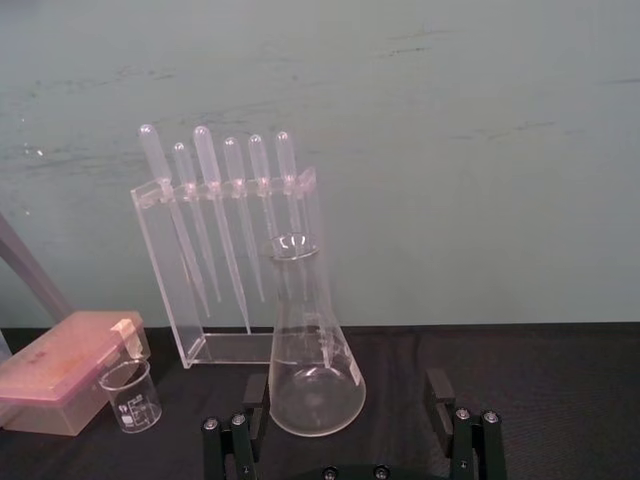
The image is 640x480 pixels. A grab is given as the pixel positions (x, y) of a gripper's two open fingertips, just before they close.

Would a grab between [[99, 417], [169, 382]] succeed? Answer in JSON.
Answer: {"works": true}

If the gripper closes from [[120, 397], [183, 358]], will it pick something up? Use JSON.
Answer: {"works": false, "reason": "finger_hits_object"}

